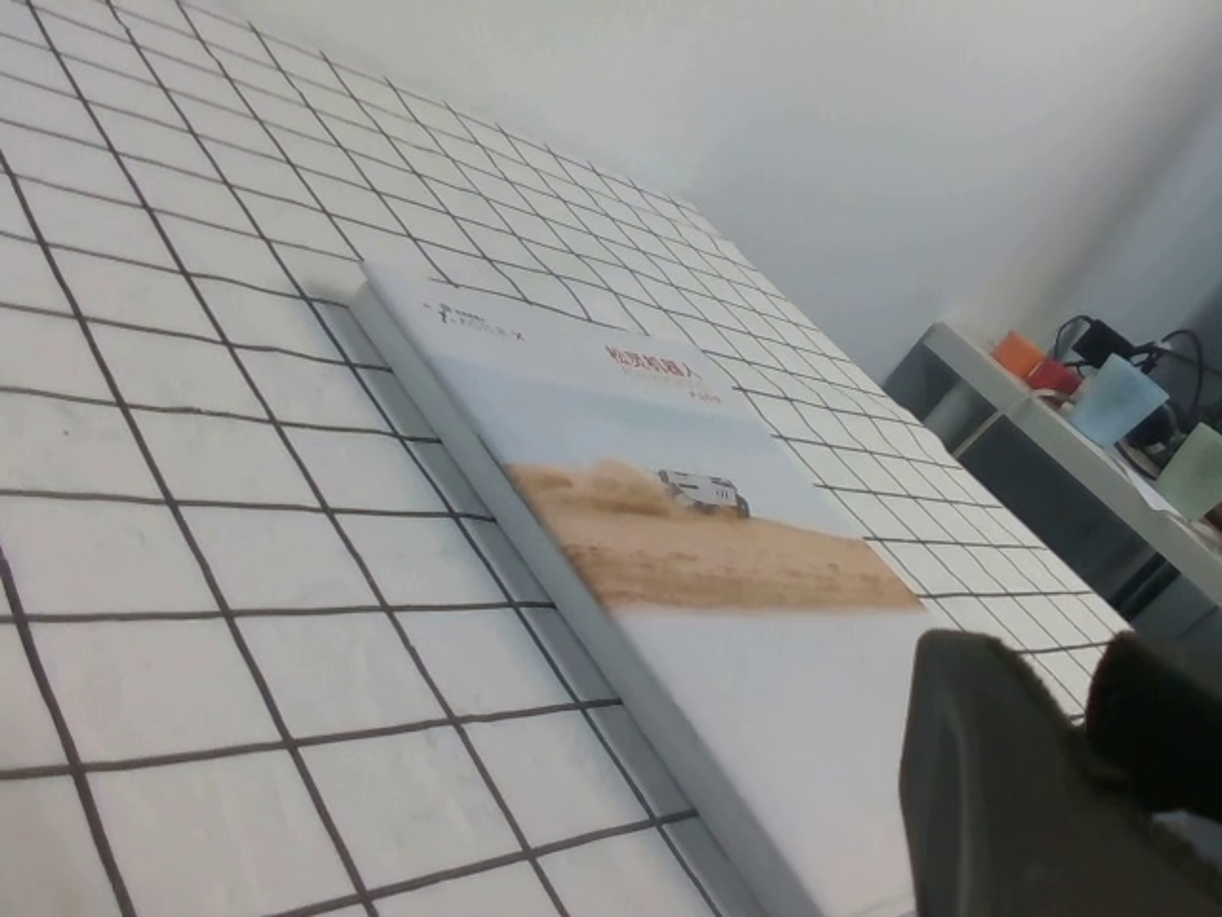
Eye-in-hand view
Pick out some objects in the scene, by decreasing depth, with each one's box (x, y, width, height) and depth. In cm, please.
- orange box: [993, 331, 51, 47]; 128.6 cm
- blue cup: [1069, 353, 100, 94]; 121.0 cm
- green cup: [1155, 424, 67, 98]; 119.4 cm

